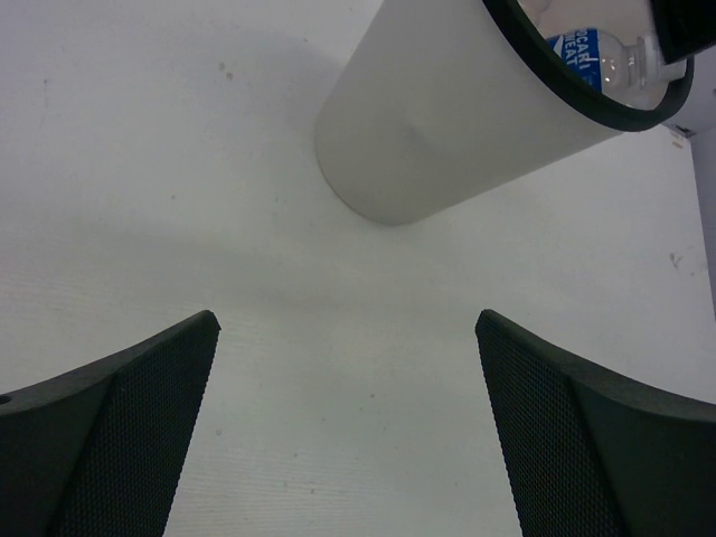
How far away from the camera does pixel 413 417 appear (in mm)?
407

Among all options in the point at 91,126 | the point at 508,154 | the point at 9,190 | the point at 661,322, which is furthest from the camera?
the point at 661,322

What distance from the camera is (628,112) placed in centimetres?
22.8

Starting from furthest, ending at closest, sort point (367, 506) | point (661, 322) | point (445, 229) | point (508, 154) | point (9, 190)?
point (661, 322) > point (445, 229) > point (367, 506) > point (9, 190) > point (508, 154)

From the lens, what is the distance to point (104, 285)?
1.033ft

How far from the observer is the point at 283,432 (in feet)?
1.149

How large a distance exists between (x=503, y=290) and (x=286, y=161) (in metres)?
0.277

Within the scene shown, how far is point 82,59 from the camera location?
1.119ft

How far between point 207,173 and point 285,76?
13.4 centimetres

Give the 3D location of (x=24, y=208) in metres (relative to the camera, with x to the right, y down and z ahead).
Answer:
(-0.240, -0.044, 0.302)

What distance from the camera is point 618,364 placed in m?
0.560

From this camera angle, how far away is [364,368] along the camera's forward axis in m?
0.395

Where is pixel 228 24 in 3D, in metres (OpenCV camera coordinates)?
(-0.129, -0.234, 0.407)

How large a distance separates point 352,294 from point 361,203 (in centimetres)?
8.6

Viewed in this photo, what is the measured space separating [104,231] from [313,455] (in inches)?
9.43

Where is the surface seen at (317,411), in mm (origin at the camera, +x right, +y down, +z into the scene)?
(-41, 117, 367)

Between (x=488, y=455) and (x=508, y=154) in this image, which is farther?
(x=488, y=455)

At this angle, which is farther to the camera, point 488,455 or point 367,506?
point 488,455

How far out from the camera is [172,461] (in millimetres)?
115

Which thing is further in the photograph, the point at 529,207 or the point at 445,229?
the point at 529,207

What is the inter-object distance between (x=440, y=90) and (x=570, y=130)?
0.255 feet

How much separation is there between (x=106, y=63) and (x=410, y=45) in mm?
253

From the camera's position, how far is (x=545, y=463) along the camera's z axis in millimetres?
94
